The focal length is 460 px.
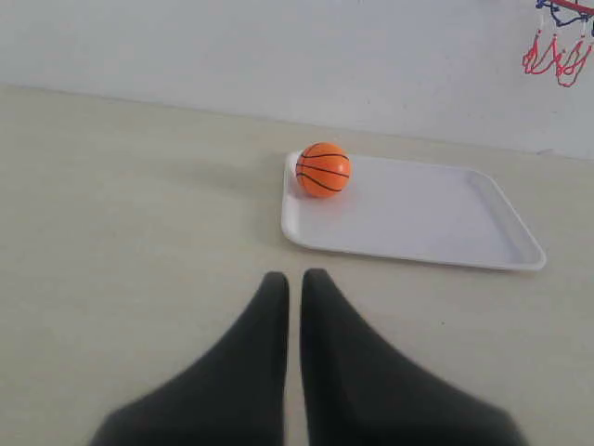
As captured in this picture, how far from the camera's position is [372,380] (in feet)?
0.219

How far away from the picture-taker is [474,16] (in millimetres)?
584

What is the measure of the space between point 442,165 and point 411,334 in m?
0.303

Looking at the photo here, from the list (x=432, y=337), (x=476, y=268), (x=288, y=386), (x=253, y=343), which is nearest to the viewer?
(x=253, y=343)

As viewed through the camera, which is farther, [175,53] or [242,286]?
[175,53]

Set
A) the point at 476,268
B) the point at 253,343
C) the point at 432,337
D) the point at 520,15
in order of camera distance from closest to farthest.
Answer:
the point at 253,343 → the point at 432,337 → the point at 476,268 → the point at 520,15

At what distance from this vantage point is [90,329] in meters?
0.328

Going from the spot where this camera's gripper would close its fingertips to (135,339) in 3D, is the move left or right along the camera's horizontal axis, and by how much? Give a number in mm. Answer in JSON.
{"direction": "left", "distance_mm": 115}

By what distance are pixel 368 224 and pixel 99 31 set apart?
1.472 feet

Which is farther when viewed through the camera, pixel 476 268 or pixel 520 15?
pixel 520 15

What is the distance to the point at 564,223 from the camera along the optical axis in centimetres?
52.8

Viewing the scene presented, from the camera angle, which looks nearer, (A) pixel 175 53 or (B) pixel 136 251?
(B) pixel 136 251

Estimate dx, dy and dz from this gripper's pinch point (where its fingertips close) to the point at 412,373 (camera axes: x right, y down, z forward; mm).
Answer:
(16, -6, -50)

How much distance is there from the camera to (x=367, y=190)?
53.4cm

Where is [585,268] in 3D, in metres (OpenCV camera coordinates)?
(0.288, 0.066, 0.459)

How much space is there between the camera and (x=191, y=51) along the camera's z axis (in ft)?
2.066

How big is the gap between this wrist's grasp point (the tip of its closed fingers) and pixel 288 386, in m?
0.212

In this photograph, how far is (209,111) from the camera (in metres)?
0.679

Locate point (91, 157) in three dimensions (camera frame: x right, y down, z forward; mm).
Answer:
(-234, -52, 529)

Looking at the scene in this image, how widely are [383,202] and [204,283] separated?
0.234 metres

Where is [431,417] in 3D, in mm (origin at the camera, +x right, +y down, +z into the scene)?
(16, 25, 54)

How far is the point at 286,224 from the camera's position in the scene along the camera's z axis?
0.456 metres

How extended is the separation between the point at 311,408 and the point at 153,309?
0.910ft

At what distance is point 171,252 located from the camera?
1.332 ft

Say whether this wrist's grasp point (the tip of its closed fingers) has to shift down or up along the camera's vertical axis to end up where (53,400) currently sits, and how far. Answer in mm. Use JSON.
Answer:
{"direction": "down", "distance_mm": 89}

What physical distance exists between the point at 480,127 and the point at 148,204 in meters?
0.479

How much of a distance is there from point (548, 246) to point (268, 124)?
1.282 ft
